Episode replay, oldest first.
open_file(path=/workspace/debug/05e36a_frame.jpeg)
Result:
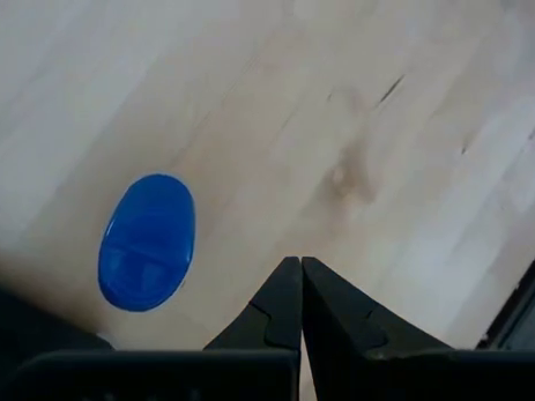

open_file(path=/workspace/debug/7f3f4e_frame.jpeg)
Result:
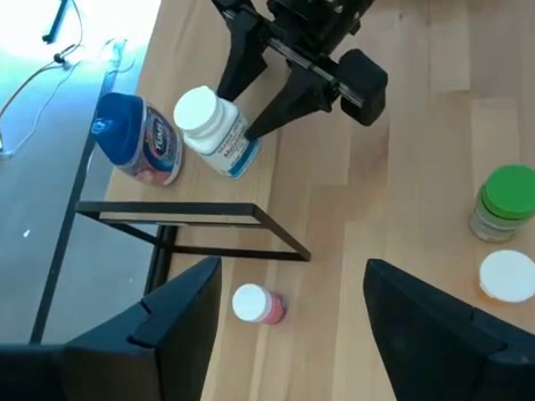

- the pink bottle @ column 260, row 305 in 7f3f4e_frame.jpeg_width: 3.9 cm
